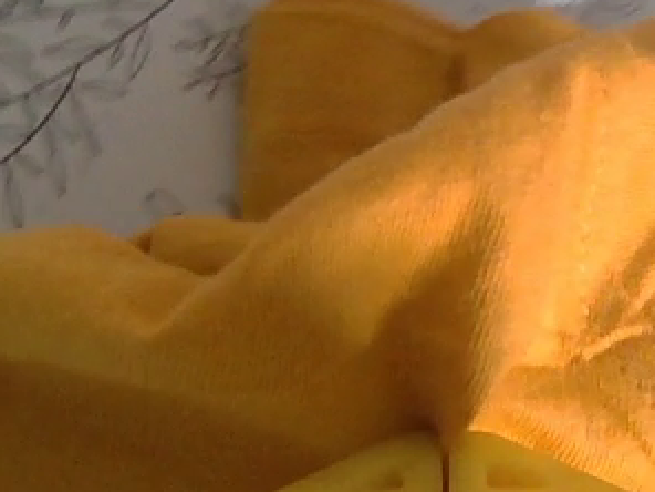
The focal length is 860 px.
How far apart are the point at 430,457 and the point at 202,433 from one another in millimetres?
23

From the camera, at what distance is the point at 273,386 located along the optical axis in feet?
0.29

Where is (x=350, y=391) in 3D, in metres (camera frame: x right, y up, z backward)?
(0.003, -0.014, -0.089)

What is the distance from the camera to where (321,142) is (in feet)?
0.47

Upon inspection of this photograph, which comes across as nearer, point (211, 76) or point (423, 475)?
point (423, 475)

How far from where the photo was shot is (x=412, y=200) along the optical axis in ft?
0.27

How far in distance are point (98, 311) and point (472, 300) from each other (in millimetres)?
38

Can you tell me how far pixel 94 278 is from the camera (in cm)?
9.7

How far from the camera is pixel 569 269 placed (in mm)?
92

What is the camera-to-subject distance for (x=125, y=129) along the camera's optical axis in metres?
0.14

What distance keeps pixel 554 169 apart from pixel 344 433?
3.4 cm

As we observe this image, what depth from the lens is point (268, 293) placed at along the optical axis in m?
0.09

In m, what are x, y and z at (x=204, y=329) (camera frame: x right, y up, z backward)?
(-0.012, -0.008, -0.088)

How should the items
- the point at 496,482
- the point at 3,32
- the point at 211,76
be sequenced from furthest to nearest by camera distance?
1. the point at 211,76
2. the point at 3,32
3. the point at 496,482

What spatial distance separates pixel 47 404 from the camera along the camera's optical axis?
9.4 cm

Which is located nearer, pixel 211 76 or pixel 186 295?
pixel 186 295

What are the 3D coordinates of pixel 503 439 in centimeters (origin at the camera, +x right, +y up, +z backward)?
(1.8, -2.0, -9.0)

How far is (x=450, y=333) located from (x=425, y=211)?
0.01 metres

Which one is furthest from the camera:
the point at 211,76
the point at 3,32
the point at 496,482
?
the point at 211,76

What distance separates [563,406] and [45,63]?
0.286 ft

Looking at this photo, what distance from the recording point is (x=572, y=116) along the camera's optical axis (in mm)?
86

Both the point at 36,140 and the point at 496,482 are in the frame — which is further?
the point at 36,140
